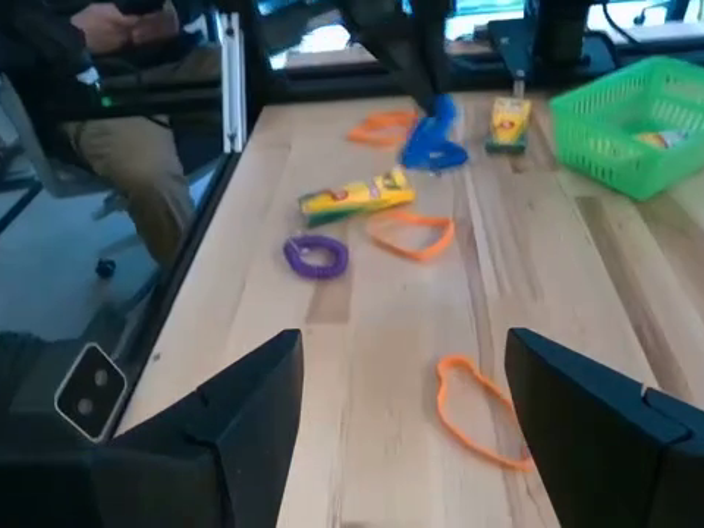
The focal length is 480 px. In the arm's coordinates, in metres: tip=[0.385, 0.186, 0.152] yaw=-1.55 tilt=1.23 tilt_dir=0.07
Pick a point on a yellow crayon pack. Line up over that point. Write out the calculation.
Yellow crayon pack: at (364, 197)
Spot straight below the gripper: below the picture
Error right in the picture ≈ -0.035 m
Error up in the picture ≈ 0.273 m
Picture right, in the arm's axes = (cos(yaw), sin(yaw)) = (cos(-1.55), sin(-1.55)) = (0.021, -1.000)
Picture up, in the arm's axes = (-sin(yaw), cos(yaw)) = (1.000, 0.021)
Move = error right × picture right + error up × picture up = -0.035 × (0.021, -1.000) + 0.273 × (1.000, 0.021) = (0.272, 0.041) m
Goal = tip + move = (0.385, 0.186) + (0.272, 0.041) = (0.657, 0.227) m
Distance to move = √(0.272² + 0.041²) = 0.275 m
Already lined up (within 0.02 m)? 0.275 ≥ 0.02, so no
